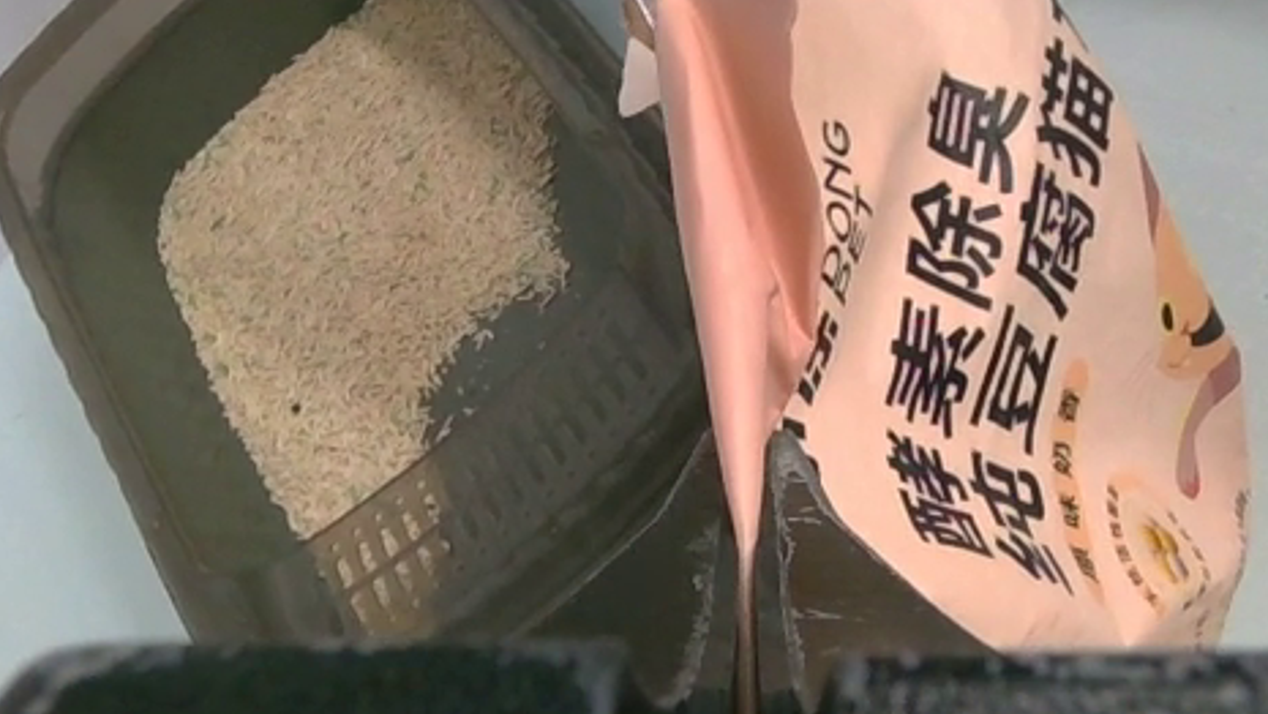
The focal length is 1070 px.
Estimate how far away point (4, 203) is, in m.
0.45
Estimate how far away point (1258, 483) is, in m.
0.37
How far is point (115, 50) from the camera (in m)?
0.49
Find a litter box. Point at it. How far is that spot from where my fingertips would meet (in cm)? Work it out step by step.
Where the fingertips would meet: at (751, 432), depth ≈ 14.9 cm
Litter box: at (571, 418), depth ≈ 37.0 cm
Ahead = object depth - fingertip depth = 37.0 - 14.9 = 22.1 cm
Right of the fingertips ≈ -6.5 cm
Down from the fingertips ≈ 2.1 cm
Total distance = √(ahead² + right² + down²) = √(22.1² + (-6.5)² + 2.1²) = 23.1 cm
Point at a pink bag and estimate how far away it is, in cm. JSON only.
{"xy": [947, 282], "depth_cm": 19.7}
